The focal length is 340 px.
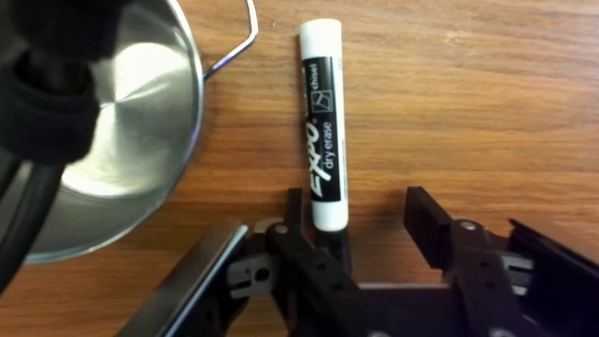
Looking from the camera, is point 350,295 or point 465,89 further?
point 465,89

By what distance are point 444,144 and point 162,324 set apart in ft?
0.482

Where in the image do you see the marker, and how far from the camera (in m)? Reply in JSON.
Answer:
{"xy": [324, 126], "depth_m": 0.146}

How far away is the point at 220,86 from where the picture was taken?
0.515ft

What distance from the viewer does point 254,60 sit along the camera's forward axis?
0.157 m

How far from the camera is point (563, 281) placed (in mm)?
102

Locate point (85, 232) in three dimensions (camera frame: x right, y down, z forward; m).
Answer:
(-0.068, 0.020, 0.110)

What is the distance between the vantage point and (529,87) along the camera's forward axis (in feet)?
0.562

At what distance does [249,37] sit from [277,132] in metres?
0.044

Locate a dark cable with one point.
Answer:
[27,201]

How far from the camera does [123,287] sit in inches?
6.51

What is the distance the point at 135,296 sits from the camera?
166 mm

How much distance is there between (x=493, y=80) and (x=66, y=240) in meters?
0.190

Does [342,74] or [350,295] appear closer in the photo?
[350,295]

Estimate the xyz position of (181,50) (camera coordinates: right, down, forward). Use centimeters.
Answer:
(-5.2, -5.2, 15.1)

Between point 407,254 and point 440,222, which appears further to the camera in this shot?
point 407,254

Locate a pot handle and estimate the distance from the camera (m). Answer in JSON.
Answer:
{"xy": [238, 49], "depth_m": 0.155}

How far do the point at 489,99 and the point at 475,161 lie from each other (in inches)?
1.24

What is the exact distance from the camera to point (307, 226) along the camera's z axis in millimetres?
169

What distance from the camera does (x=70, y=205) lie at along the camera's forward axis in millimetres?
142
